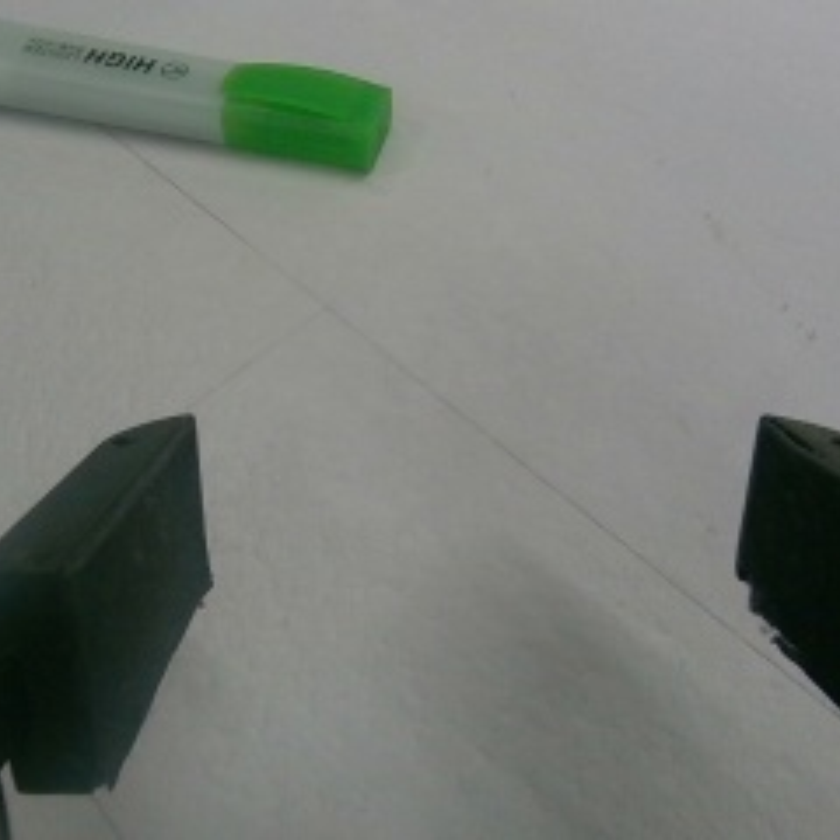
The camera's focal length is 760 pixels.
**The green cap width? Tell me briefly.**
I'd put it at 2.4 centimetres.

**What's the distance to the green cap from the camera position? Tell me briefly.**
18.9 centimetres.

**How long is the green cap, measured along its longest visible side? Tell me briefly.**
Best guess, 4.1 centimetres.

